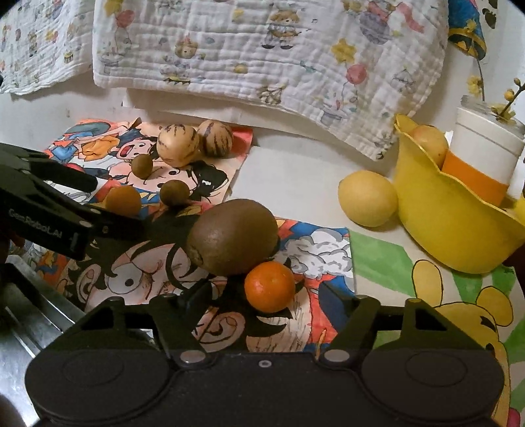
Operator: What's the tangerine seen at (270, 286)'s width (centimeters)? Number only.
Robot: 3.3
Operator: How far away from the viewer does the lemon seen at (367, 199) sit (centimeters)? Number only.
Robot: 21.8
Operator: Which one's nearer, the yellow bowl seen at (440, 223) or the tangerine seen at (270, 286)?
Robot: tangerine
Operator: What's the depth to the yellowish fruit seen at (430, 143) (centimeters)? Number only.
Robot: 20.6
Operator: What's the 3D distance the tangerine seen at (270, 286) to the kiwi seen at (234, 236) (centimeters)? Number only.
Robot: 3.8
